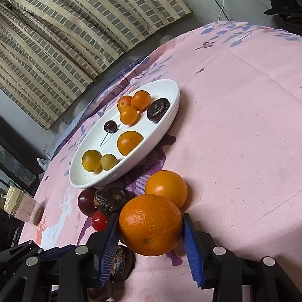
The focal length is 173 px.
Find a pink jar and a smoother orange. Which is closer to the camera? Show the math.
Pink jar: at (27, 210), depth ≈ 38.0 cm
Smoother orange: at (166, 187), depth ≈ 13.9 cm
Compare the depths: 13.9 < 38.0
Closer: smoother orange
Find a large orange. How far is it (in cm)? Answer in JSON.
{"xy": [150, 225], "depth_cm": 10.1}
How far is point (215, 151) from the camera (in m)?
0.16
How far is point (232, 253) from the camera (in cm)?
7.2
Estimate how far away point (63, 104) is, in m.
1.16
